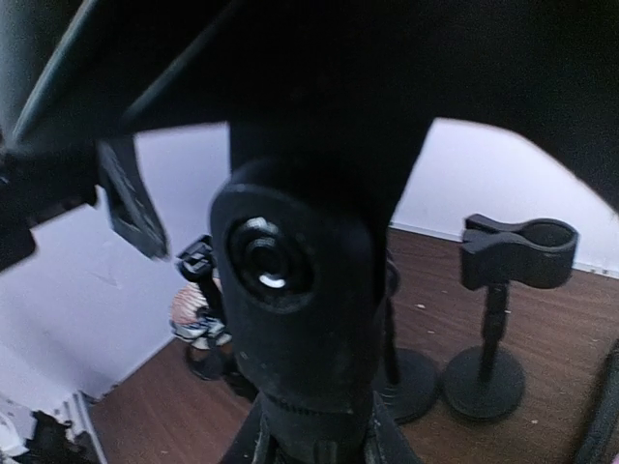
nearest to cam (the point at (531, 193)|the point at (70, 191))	The point at (70, 191).
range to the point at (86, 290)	49 cm.
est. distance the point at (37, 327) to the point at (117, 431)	24 cm.
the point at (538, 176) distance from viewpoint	44 cm.
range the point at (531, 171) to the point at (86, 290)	80 cm.
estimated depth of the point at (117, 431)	41 cm.
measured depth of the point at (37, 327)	43 cm.
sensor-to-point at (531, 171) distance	45 cm.
